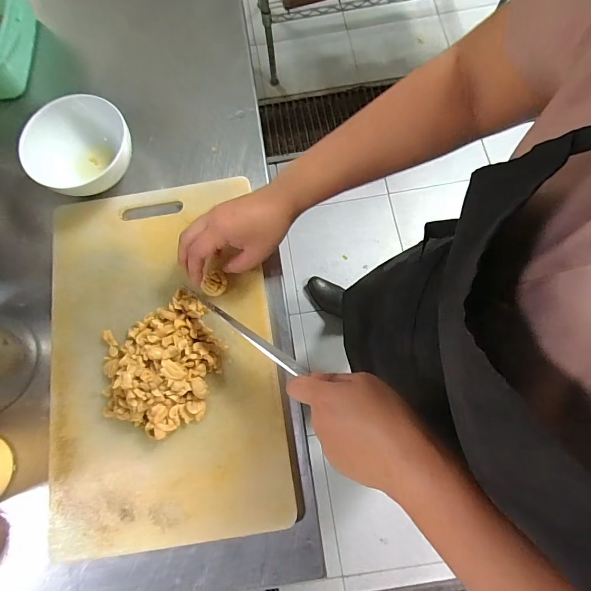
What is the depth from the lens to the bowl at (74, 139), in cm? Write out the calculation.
Edge pixels: (17, 146), (132, 146)
Actual span across the line of sight ≈ 14.6 cm
Span in pixels = 132 − 17 = 115 px
Focal length ≈ 370 px
Distance = focal length × actual span / span in pixels = 370 × 14.6 / 115 = 47.0 cm
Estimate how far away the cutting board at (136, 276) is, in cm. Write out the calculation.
Edge pixels: (169, 187), (169, 548)
Actual span across the line of sight ≈ 41.3 cm
Span in pixels = 548 − 187 = 361 px
Distance = focal length × actual span / span in pixels = 370 × 41.3 / 361 = 42.3 cm
